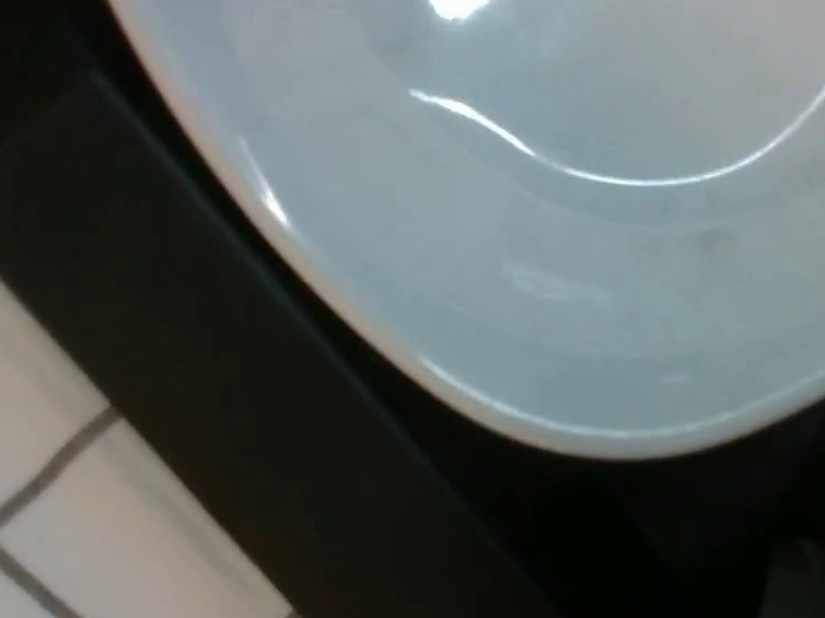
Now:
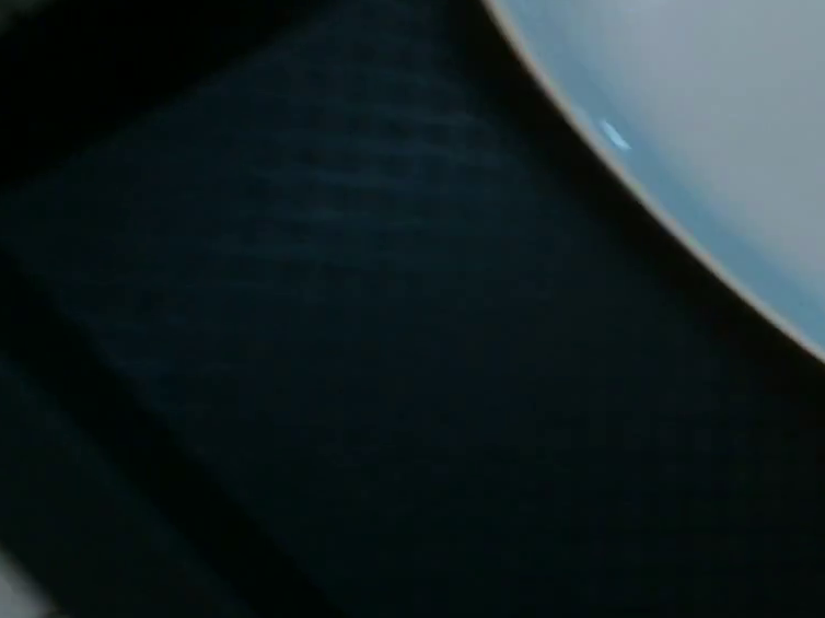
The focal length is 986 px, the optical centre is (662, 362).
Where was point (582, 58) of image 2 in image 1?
out of view
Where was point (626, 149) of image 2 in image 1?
out of view
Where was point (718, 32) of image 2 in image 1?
out of view
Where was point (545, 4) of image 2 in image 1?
out of view
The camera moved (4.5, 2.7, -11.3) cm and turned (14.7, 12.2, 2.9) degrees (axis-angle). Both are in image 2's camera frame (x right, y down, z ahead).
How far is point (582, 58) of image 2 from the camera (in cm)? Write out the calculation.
Same point in image 1: out of view, so can't triangulate
Estimated depth ~ 27.2 cm
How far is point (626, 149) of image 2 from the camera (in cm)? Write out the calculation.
Same point in image 1: out of view, so can't triangulate
Estimated depth ~ 27.4 cm
